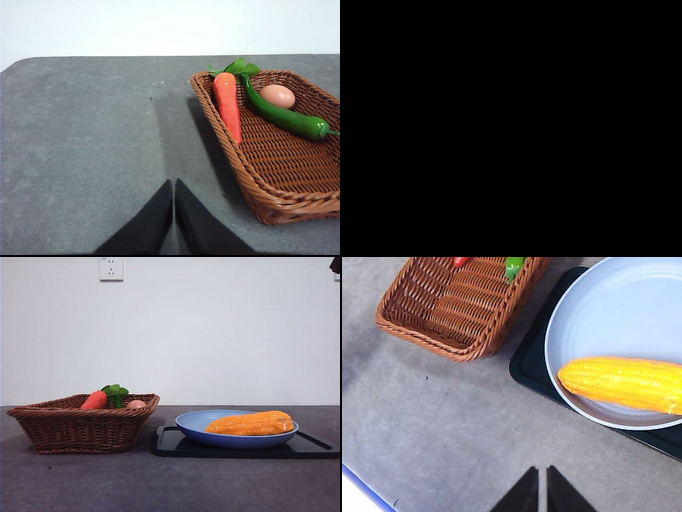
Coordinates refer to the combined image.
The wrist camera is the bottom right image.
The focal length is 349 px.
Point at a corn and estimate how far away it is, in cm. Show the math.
Location: (631, 384)
Edge pixels: (629, 407), (636, 358)
Apparent span = sqrt((636 - 629)**2 + (407 - 358)**2) = 49 px
True span ~ 4.4 cm
Distance from the camera = focal length * true span / apparent span = 349 * 4.4 / 49 = 31.3 cm
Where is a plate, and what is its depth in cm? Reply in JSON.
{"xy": [657, 292], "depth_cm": 36.6}
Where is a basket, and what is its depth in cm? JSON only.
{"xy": [471, 301], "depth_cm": 46.2}
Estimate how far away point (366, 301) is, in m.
0.57
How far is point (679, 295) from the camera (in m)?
0.36
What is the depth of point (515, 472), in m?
0.36
